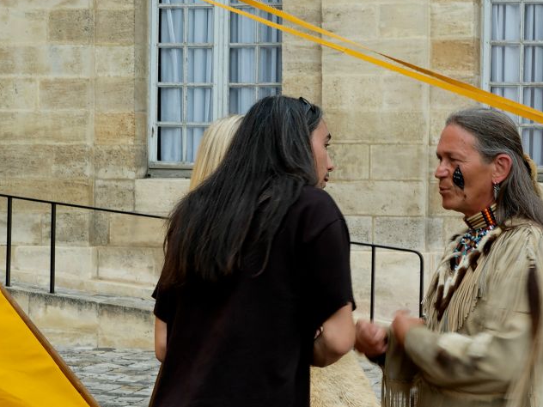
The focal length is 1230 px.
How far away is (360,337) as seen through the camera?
114 inches

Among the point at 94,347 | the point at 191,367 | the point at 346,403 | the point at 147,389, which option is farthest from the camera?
the point at 94,347

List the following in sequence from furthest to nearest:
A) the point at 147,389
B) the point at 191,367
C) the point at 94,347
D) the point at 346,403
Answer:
1. the point at 94,347
2. the point at 147,389
3. the point at 346,403
4. the point at 191,367

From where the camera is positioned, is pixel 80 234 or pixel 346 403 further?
pixel 80 234

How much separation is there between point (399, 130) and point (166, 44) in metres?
2.72

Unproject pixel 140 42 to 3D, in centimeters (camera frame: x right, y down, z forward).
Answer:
(-132, -162, 1237)

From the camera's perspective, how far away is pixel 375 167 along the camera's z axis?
1155cm

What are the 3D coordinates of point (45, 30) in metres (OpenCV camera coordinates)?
(-2.25, -1.72, 12.22)

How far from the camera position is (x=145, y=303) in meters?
11.2

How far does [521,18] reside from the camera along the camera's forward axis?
11883mm

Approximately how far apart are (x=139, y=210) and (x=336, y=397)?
8.22 metres

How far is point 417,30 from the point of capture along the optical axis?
11.4 metres

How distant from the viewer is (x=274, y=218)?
2.71 meters

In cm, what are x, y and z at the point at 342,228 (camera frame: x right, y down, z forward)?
(16, 6, 277)

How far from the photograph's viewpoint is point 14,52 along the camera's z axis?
1229 cm

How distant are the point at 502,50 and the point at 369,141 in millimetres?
1645

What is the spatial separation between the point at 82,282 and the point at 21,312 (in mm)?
7689

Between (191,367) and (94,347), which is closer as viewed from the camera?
(191,367)

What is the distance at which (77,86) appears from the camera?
12190 mm

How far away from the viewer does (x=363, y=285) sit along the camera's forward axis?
11.3 m

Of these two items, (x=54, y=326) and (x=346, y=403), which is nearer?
(x=346, y=403)

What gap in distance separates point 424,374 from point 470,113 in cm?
64

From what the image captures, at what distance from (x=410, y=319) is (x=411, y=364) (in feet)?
0.41
